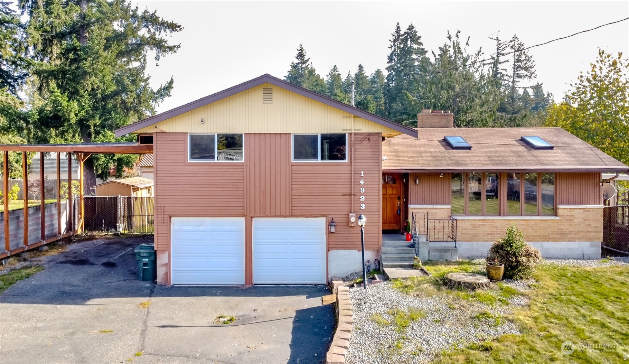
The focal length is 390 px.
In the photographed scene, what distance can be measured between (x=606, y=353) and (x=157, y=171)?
33.7ft

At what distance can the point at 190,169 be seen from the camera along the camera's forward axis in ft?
35.0

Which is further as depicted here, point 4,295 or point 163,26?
point 163,26

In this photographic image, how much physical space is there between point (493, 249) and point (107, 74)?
788 inches

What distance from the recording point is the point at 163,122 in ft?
34.4

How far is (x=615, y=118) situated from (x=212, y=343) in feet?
68.4

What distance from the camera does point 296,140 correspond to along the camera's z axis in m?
10.8

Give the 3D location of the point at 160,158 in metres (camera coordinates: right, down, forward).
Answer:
(-4.20, -0.63, 10.59)

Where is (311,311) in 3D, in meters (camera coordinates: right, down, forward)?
(-0.07, 2.91, 8.72)

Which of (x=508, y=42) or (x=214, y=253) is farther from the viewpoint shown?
(x=508, y=42)

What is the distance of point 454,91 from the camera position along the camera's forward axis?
25.0 m

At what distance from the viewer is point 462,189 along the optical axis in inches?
506

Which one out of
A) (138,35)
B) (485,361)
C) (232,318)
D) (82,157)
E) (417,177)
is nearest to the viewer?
(485,361)

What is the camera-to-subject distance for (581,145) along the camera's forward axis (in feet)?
45.5

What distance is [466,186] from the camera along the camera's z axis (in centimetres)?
1282

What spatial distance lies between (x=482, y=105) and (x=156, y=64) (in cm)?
2040

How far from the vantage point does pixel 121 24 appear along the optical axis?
75.2 ft

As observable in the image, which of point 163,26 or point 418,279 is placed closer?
point 418,279

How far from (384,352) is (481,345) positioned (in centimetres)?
155

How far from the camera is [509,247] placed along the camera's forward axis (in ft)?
30.7

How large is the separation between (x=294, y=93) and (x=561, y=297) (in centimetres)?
788

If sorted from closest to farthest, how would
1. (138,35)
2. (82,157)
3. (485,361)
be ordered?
(485,361) < (82,157) < (138,35)

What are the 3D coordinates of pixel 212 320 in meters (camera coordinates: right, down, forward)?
(-2.16, 2.94, 8.26)
